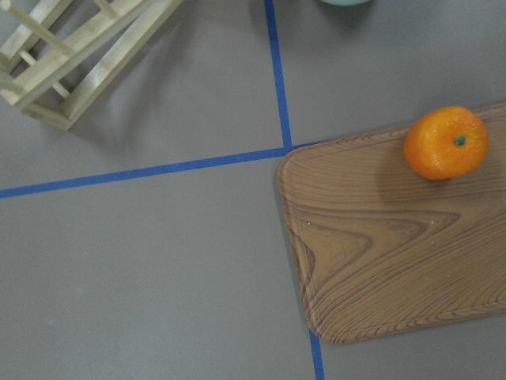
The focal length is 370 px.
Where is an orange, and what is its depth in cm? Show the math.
Position in the image: (447, 142)
Edges: (437, 109), (454, 176)
Size in pixels = sqrt((454 - 437)^2 + (176 - 109)^2) = 69 px
Real size ≈ 6.7 cm
Distance = focal length * real size / size in pixels = 370 * 6.7 / 69 = 35.9 cm
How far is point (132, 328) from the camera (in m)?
0.423
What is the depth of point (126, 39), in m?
0.415
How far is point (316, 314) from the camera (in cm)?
40.0
